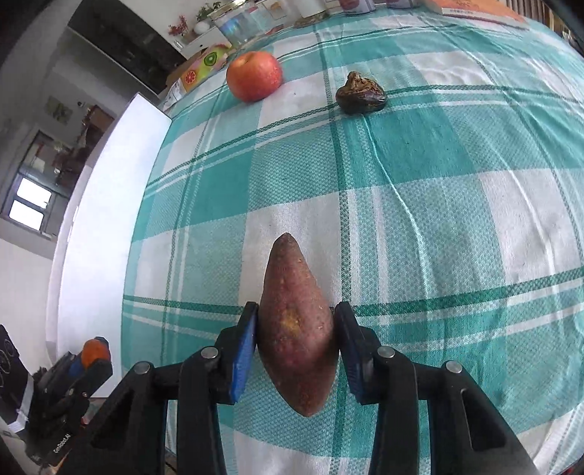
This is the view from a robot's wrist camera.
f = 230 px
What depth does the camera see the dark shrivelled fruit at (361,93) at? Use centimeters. 14.8 cm
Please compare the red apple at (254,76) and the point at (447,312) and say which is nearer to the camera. the point at (447,312)
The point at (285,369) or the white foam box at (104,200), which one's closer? the point at (285,369)
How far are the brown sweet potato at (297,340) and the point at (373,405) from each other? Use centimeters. 6.8 cm
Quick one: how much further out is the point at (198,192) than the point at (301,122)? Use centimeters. 3.4 cm
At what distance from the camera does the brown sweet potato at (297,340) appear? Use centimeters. 9.0 cm
